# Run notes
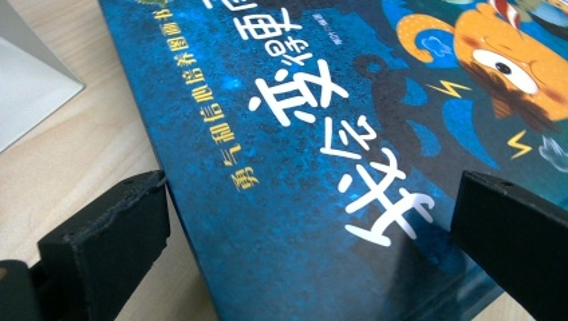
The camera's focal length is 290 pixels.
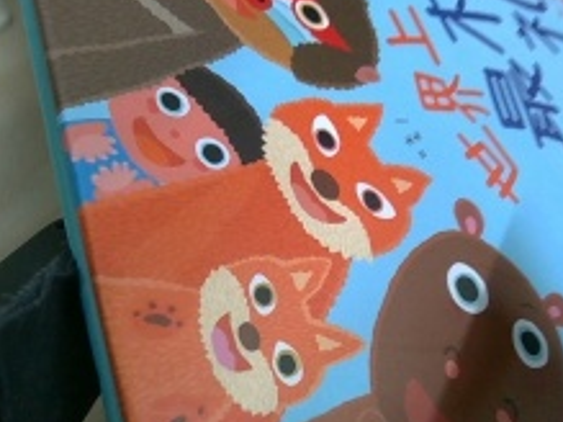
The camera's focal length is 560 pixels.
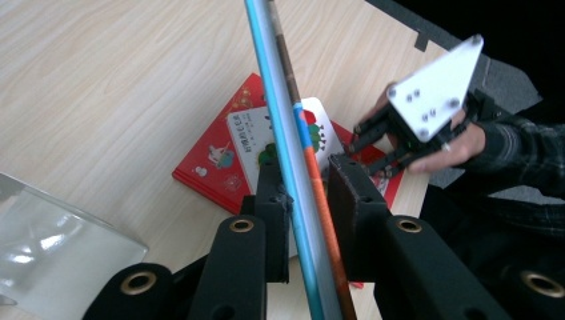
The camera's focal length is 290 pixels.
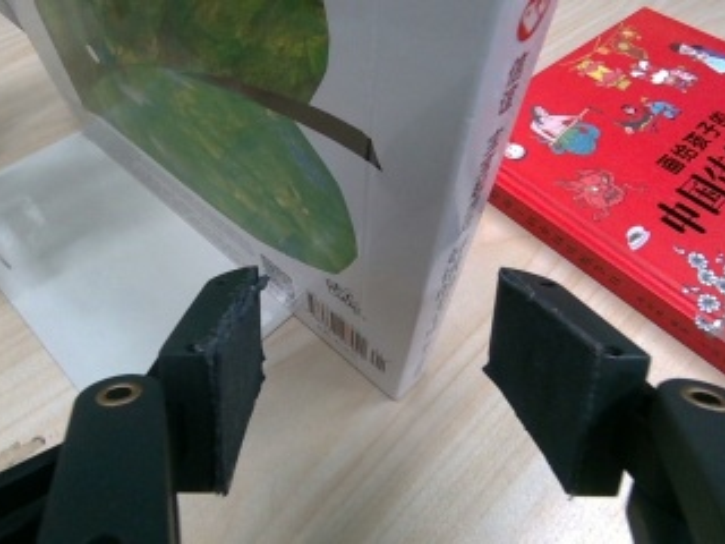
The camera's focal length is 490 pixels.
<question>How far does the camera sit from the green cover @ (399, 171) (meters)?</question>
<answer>Approximately 0.085 m.</answer>
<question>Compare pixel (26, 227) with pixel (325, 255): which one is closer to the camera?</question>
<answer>Pixel (325, 255) is closer.</answer>
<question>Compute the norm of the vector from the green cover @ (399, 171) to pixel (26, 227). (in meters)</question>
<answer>roughly 0.166 m</answer>
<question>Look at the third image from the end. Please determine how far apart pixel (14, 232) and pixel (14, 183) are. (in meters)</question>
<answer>Around 0.013 m, point to point.</answer>
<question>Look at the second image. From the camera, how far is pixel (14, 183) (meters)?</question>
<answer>It's about 0.139 m away.</answer>
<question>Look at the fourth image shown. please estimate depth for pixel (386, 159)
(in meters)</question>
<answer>Somewhere near 0.086 m.</answer>
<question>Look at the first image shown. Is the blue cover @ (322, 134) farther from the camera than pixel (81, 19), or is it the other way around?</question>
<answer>Pixel (81, 19) lies farther out.</answer>
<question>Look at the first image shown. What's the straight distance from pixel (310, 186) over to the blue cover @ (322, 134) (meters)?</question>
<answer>They're about 0.022 m apart.</answer>
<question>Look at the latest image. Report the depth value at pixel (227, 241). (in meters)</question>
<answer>It's about 0.166 m away.</answer>
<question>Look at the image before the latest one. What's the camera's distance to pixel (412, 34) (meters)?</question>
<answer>It's roughly 0.519 m from the lens.</answer>
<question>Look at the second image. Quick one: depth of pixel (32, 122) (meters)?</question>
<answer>That's 0.147 m.</answer>
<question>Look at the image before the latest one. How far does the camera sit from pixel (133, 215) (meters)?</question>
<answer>The camera is 0.302 m from pixel (133, 215).</answer>
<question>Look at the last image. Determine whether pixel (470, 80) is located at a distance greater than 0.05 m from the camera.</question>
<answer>yes</answer>
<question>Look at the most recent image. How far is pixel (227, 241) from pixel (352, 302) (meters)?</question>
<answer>Approximately 0.060 m.</answer>
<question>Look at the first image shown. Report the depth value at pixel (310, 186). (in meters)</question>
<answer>0.093 m from the camera.</answer>
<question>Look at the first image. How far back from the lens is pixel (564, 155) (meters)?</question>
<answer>Pixel (564, 155) sits about 0.126 m away.</answer>
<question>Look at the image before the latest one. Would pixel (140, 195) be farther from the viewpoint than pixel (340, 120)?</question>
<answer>no</answer>
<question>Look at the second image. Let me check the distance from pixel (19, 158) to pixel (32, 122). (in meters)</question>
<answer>Somewhere around 0.011 m.</answer>
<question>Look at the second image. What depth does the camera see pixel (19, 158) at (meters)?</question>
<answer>About 0.142 m from the camera.</answer>
